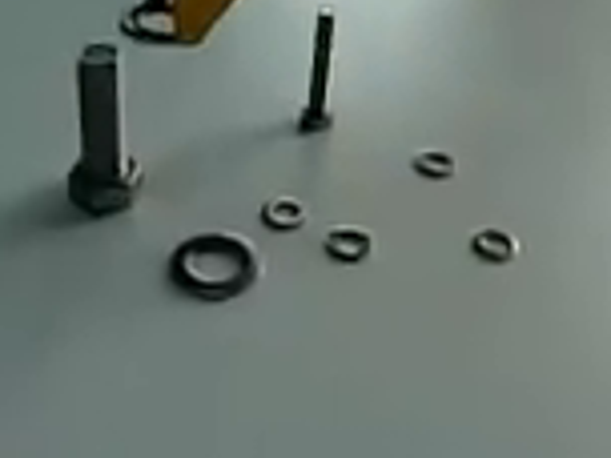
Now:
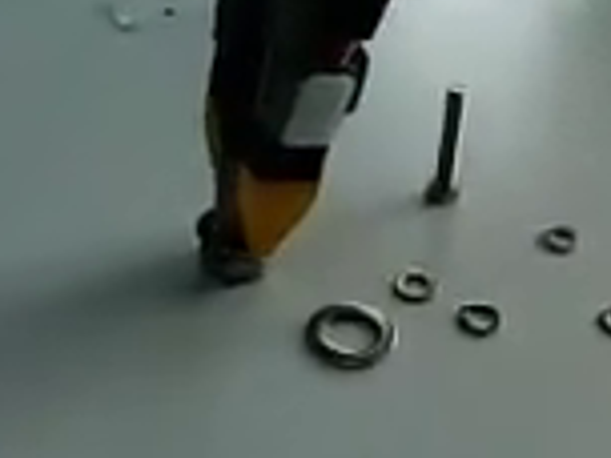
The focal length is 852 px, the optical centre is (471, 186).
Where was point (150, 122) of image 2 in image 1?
[29, 61]
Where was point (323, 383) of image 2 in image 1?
[188, 314]
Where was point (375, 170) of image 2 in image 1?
[252, 100]
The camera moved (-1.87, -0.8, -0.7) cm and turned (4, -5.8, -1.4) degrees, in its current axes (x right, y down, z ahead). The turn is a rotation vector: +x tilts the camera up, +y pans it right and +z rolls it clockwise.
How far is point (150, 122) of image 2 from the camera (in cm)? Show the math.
Match in image 1: (29, 61)
Lens distortion: too large to triangulate
Estimated depth ≈ 46.1 cm
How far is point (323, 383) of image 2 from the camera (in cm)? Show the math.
Match in image 1: (188, 314)
Lens distortion: too large to triangulate
Estimated depth ≈ 31.7 cm
